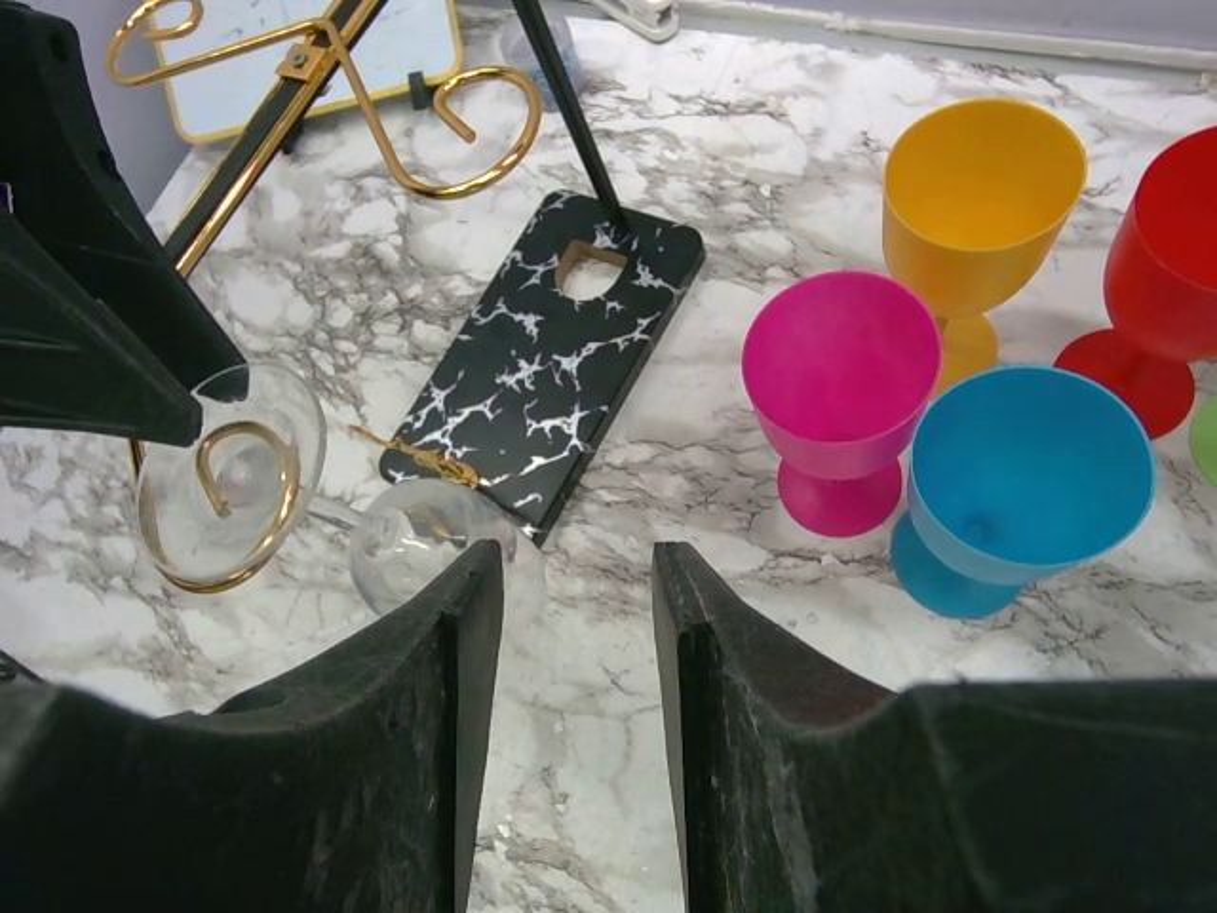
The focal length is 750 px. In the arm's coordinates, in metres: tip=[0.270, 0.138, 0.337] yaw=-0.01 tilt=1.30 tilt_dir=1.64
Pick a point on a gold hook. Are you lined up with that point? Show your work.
Gold hook: at (307, 58)
Spot straight below the gripper: (743, 701)
Offset right in the image ≈ -0.125 m
Offset up in the image ≈ 0.223 m
Image right, in the arm's axes = (cos(yaw), sin(yaw)) = (cos(-0.01), sin(-0.01)) = (1.000, -0.010)
Image up, in the arm's axes = (-sin(yaw), cos(yaw)) = (0.010, 1.000)
Move = offset right · image right + offset up · image up = -0.125 · (1.000, -0.010) + 0.223 · (0.010, 1.000) = (-0.123, 0.224) m
New position = tip + move = (0.270, 0.138) + (-0.123, 0.224) = (0.147, 0.362) m
Distance to move = √((-0.123)² + 0.224²) = 0.256 m
Lined up (within 0.02 m)? 0.256 ≥ 0.02, so no
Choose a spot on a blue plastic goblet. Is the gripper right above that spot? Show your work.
Blue plastic goblet: at (1029, 465)
Spot straight below the gripper: (743, 701)
Offset right in the image ≈ 0.146 m
Offset up in the image ≈ 0.084 m
Image right, in the arm's axes = (cos(yaw), sin(yaw)) = (cos(-0.01), sin(-0.01)) = (1.000, -0.010)
Image up, in the arm's axes = (-sin(yaw), cos(yaw)) = (0.010, 1.000)
Move = offset right · image right + offset up · image up = 0.146 · (1.000, -0.010) + 0.084 · (0.010, 1.000) = (0.147, 0.083) m
New position = tip + move = (0.270, 0.138) + (0.147, 0.083) = (0.417, 0.221) m
Distance to move = √(0.147² + 0.083²) = 0.169 m
Lined up (within 0.02 m)? 0.169 ≥ 0.02, so no
